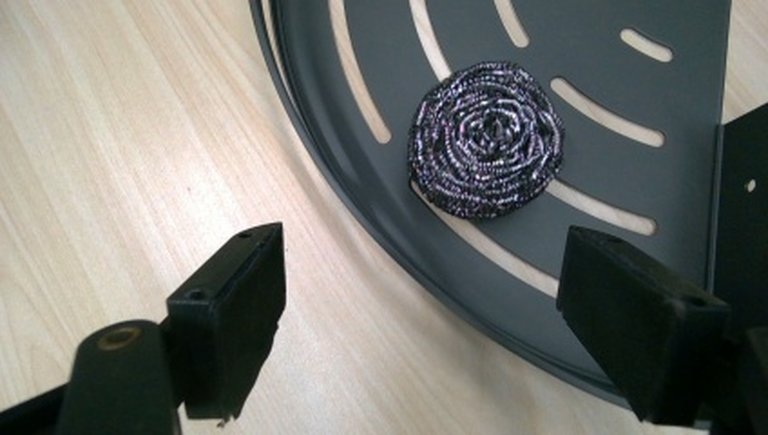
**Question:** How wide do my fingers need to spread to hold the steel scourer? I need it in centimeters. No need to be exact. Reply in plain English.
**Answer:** Looks like 6 centimetres.

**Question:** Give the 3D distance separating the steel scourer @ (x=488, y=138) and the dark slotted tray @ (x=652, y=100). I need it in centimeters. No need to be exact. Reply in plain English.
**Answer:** I get 10 centimetres.

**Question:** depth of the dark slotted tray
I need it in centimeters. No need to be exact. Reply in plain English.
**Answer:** Depth: 18 centimetres.

